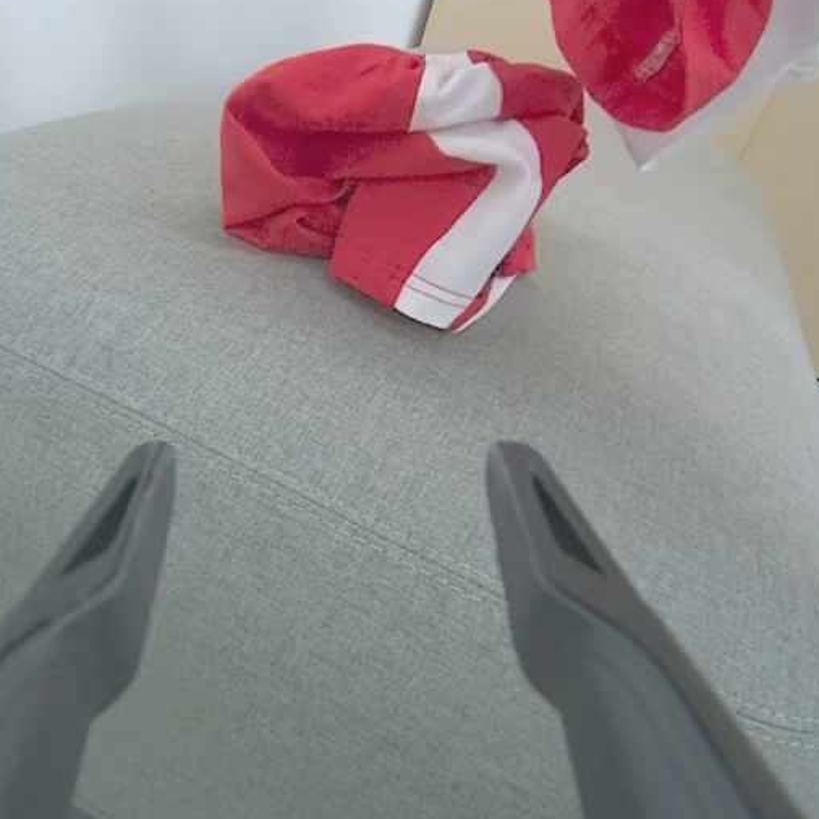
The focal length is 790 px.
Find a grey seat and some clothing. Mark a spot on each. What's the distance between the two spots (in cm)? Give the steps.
Grey seat: pixel (16, 319), depth ≈ 31.9 cm
Clothing: pixel (397, 152), depth ≈ 34.3 cm
Difference in the image plane ≈ 17.3 cm
Depth difference = 34.3 - 31.9 = 2.4 cm
Straight-line distance = √(difference in the image plane² + depth difference²) = √(17.3² + 2.4²) = 17.5 cm
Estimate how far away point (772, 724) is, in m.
0.273
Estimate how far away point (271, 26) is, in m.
0.931
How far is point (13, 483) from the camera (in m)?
0.311
